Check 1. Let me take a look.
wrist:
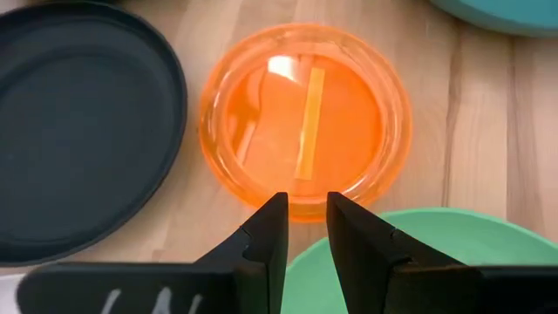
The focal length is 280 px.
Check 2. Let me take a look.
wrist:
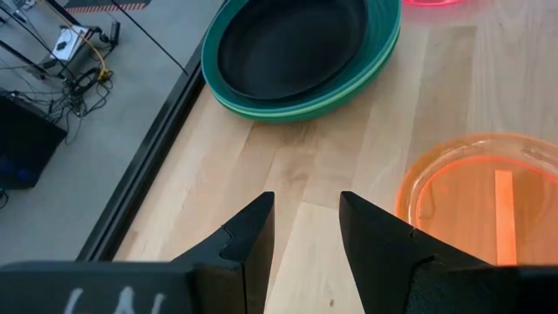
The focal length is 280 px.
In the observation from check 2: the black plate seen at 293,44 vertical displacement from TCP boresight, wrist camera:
Up 2.8 inches
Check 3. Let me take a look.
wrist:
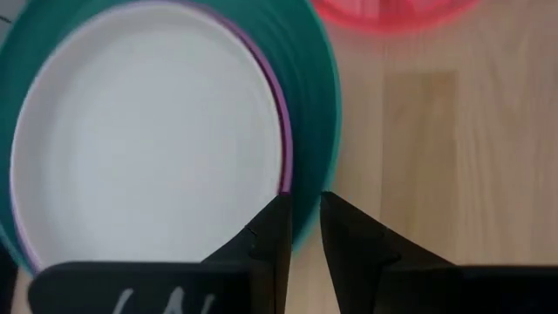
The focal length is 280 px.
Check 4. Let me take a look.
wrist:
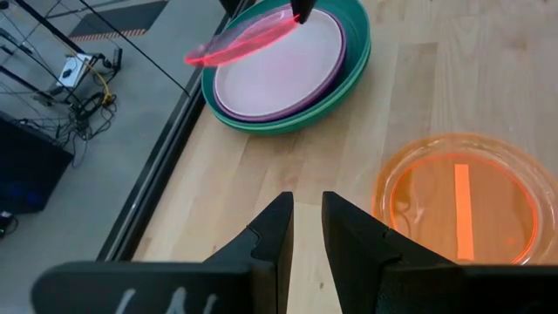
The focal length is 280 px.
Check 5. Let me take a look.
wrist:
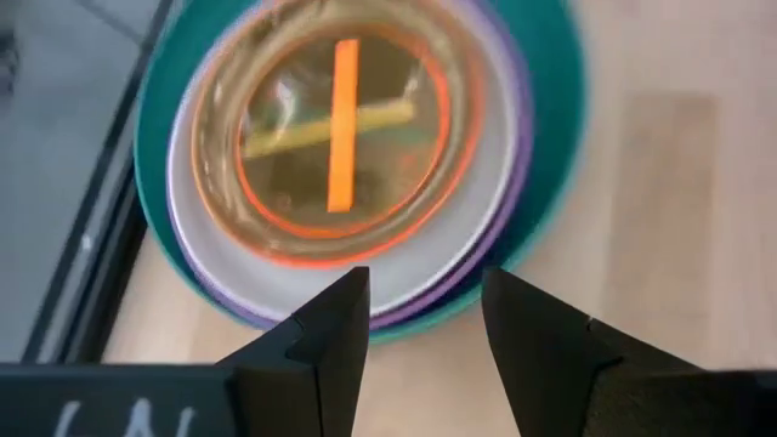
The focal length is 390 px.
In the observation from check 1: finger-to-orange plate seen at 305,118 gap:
4.8 inches
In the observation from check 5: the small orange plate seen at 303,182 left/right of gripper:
Left
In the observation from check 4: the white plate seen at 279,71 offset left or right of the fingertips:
Left 0.6 inches
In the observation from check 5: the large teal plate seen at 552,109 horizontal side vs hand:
Right
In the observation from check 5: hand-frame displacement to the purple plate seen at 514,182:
Right 1.7 inches / up 0.5 inches / forward 2.7 inches
